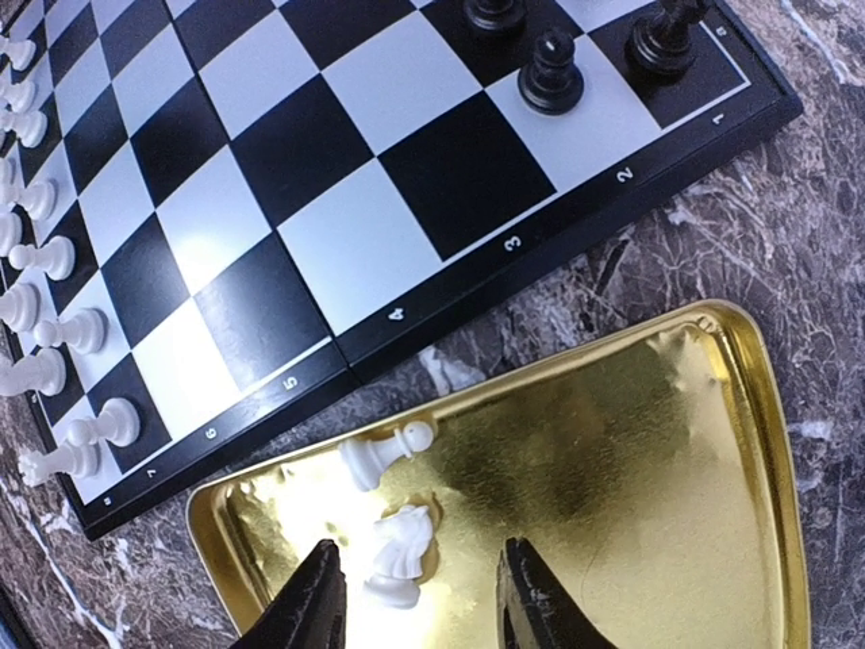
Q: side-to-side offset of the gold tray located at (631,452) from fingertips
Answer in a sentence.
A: It's 56 mm to the right.
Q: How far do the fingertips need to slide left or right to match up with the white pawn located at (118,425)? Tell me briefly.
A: Around 94 mm to the left.
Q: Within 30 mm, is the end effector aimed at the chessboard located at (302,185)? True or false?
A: false
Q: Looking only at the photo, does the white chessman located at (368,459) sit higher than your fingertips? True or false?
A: True.
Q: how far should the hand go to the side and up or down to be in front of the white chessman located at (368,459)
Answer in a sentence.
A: The move is 14 mm to the left and 7 mm up.
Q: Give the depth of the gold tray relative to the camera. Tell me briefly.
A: 112 mm.
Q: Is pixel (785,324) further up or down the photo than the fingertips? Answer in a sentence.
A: In the photo, pixel (785,324) appears further up.
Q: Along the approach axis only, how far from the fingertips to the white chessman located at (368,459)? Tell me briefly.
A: 27 mm or so.
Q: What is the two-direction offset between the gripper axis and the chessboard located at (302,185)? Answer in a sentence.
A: The in-plane displacement from the gripper axis to the chessboard located at (302,185) amounts to 31 mm to the left and 71 mm up.
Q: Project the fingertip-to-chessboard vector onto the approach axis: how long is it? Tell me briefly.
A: 55 mm more.
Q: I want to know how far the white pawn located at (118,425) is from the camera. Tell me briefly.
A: About 121 mm from the camera.
